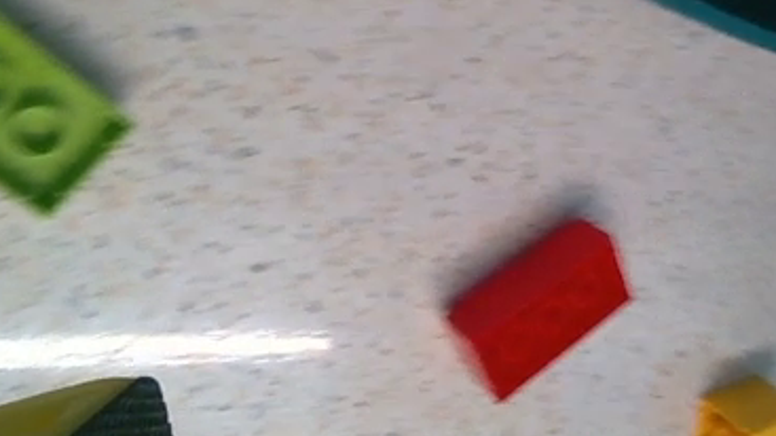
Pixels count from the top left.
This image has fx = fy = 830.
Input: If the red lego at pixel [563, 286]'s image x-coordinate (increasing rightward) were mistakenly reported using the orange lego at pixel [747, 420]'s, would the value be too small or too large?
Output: Too large
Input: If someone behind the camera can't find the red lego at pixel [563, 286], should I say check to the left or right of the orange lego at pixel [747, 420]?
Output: Left
